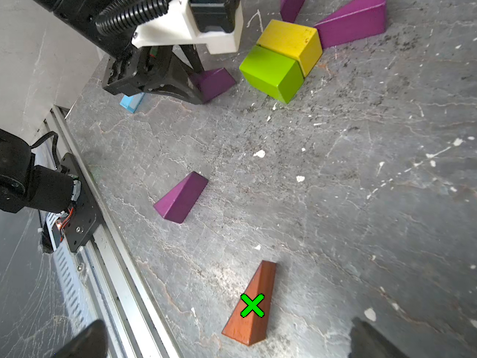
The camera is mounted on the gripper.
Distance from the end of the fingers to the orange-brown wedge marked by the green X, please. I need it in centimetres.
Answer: 10 cm
